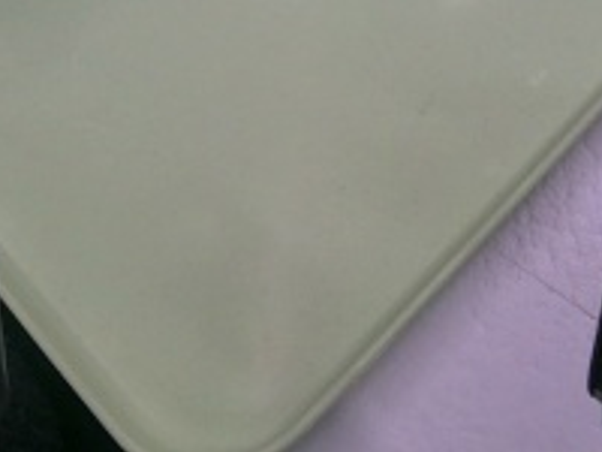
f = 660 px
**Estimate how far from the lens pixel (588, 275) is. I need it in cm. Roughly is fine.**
about 19 centimeters

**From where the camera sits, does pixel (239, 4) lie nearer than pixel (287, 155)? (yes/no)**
no

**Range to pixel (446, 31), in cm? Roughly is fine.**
about 24 centimeters

